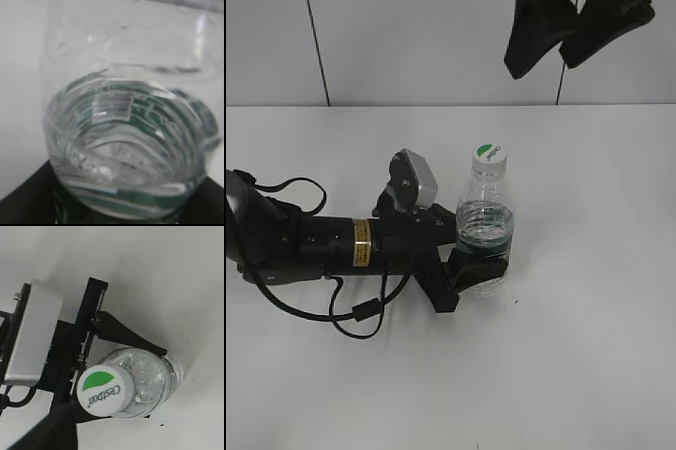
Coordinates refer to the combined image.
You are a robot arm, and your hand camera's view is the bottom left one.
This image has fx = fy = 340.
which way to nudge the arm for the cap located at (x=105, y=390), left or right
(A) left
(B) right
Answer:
A
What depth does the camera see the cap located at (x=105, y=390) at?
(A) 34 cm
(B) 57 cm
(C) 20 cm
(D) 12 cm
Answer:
C
